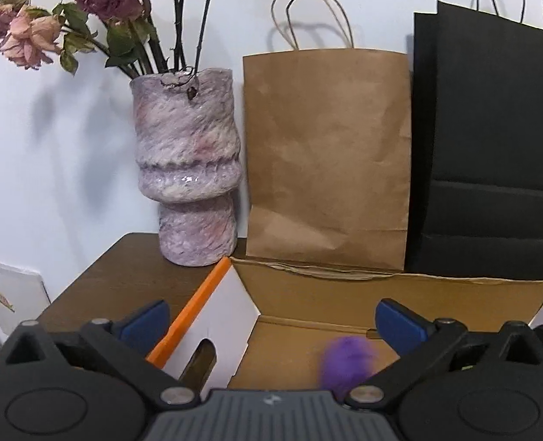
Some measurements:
Operator: Could you estimate how far the spot at (478, 84) is from the camera (cm)? Just the number.
Robot: 27
Operator: From where the camera stands, is the brown paper bag near (328, 158) or the open cardboard box near (362, 277) closer?
Robot: open cardboard box
Operator: Give me the range from the camera to the black paper bag near (501, 149). Answer in cm. Just the number.
Robot: 29
Operator: What's the depth to the spot at (39, 239) (cm)? Just the number.
Robot: 60
Operator: depth of the spot at (482, 200)
Answer in cm. Just the number.
Robot: 31
Operator: How far into the scene is the spot at (413, 369), counting from the camera (cm)? Just the number.
Robot: 7
Operator: Estimate the depth separation of the spot at (49, 171) relative to the spot at (326, 185). Answer in cm. Just the number.
Robot: 15
Operator: Please tell me the depth of the spot at (395, 130) as seen from the camera. Answer in cm. Just the number.
Robot: 35
